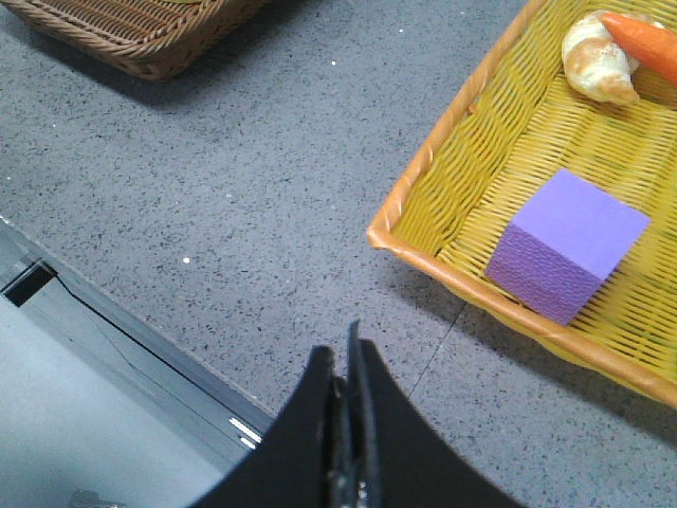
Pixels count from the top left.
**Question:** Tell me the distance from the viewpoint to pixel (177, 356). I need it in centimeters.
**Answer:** 34.5 cm.

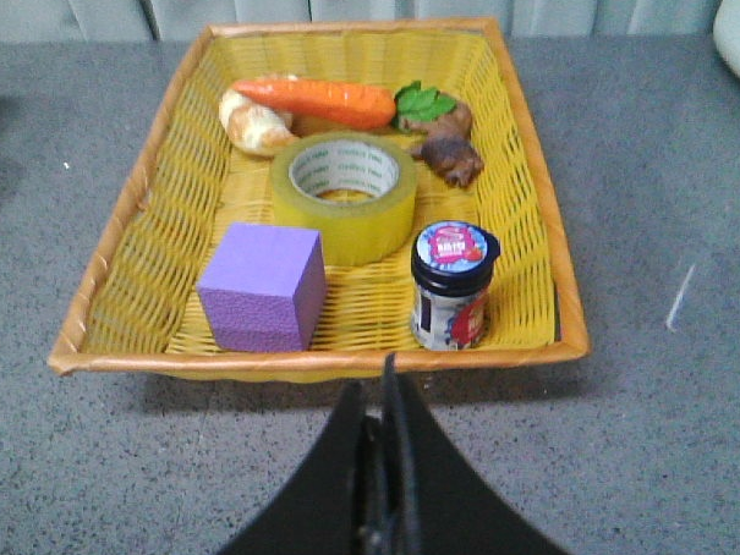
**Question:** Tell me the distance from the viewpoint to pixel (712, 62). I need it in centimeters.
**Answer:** 65.8 cm.

